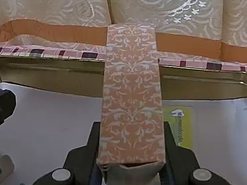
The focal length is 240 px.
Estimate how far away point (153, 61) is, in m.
0.112
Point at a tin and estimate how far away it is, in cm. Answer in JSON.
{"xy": [67, 67], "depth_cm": 23.8}
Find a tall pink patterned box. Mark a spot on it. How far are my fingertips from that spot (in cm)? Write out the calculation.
Where the fingertips would meet: at (130, 133), depth ~ 12.9 cm
Tall pink patterned box: at (132, 80), depth ~ 10.7 cm
Ahead = object depth - fingertip depth = 10.7 - 12.9 = -2.2 cm
Right of the fingertips ~ 0.1 cm
Down from the fingertips ~ -3.1 cm
Total distance = sqrt(ahead**2 + right**2 + down**2) = sqrt((-2.2)**2 + 0.1**2 + (-3.1)**2) = 3.8 cm
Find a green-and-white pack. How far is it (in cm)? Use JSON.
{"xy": [178, 126], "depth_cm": 17.7}
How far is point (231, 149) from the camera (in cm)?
18.1
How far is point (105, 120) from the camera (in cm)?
9.5
